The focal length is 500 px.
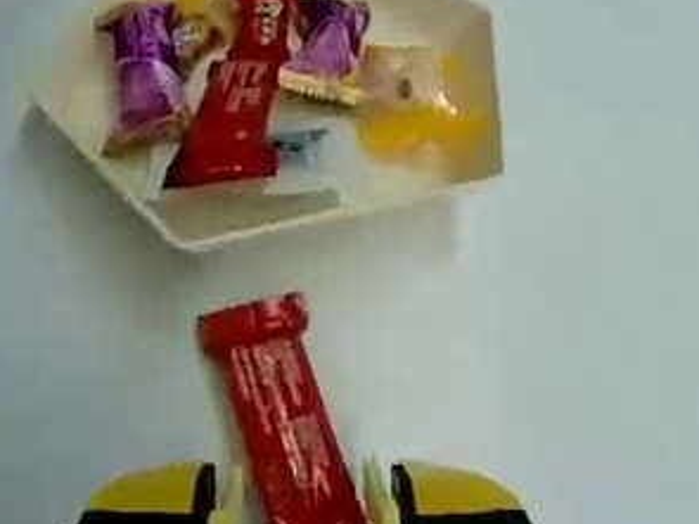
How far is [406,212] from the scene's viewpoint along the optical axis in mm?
202

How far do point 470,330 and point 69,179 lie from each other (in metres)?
0.172

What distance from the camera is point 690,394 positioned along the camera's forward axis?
0.183 m

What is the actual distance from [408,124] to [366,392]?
106mm

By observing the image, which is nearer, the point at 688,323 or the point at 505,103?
the point at 688,323

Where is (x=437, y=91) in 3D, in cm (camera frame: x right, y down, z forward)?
(3.7, -7.1, 19.9)

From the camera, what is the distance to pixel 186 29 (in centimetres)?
21.2

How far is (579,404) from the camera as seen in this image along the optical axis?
0.174 meters

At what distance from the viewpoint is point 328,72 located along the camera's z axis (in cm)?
20.0

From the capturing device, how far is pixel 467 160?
0.640 ft

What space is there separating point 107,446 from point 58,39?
0.722 feet

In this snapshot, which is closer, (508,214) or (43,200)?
(43,200)

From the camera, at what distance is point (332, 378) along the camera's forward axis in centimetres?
16.5

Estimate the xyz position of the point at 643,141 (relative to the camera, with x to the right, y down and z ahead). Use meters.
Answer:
(0.177, -0.070, 0.257)

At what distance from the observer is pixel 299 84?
0.199 m

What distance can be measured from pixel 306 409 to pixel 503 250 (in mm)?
106

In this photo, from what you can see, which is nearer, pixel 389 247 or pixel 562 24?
pixel 389 247

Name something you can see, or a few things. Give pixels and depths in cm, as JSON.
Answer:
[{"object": "red bar", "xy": [292, 427], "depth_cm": 14.1}]
